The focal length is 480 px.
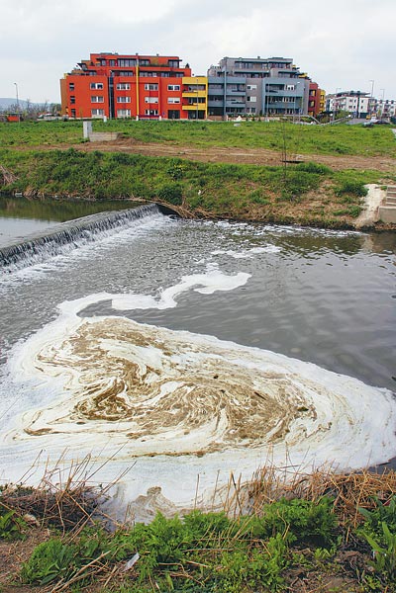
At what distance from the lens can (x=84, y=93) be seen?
68312 mm

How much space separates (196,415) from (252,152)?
25121 mm

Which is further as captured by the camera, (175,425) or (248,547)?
(175,425)

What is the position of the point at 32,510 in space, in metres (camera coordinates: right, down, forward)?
(-1.52, 1.97, 4.43)

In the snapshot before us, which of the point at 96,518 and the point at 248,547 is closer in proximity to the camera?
the point at 248,547

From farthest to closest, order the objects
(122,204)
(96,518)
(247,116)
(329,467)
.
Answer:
(247,116) → (122,204) → (329,467) → (96,518)

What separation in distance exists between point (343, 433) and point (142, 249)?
10995 millimetres

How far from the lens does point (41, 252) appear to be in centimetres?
1458

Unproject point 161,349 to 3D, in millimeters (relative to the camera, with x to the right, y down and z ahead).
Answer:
(-651, 954, 8695)

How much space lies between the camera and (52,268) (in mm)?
13789

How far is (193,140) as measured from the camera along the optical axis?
33.2 m

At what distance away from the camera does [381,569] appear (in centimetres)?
349

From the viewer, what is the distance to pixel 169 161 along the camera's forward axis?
25906mm

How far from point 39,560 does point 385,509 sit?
2796 millimetres

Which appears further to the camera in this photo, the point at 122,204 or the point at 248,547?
the point at 122,204

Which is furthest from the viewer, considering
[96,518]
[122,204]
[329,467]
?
[122,204]

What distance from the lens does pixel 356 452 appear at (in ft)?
19.6

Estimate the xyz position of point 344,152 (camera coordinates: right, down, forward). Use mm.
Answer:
(9063, -8940, 29969)

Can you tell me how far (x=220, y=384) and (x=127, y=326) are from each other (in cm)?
293

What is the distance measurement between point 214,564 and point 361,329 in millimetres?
6910

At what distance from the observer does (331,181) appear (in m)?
22.1

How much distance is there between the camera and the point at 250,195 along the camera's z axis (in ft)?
73.3

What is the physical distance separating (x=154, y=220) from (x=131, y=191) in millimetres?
4555
